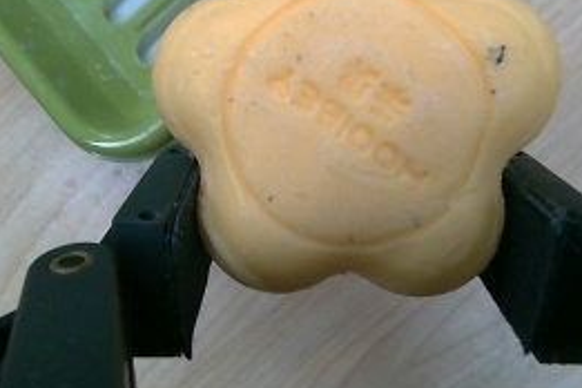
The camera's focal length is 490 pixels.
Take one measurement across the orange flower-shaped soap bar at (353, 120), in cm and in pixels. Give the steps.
True span ≈ 5.7 cm
Endpoints: (198, 4), (499, 230)
Span in pixels = sqrt((499 - 198)^2 + (230 - 4)^2) = 376 px
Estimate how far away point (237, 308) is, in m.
0.168
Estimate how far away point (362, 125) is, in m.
0.065
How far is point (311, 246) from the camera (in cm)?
6.9
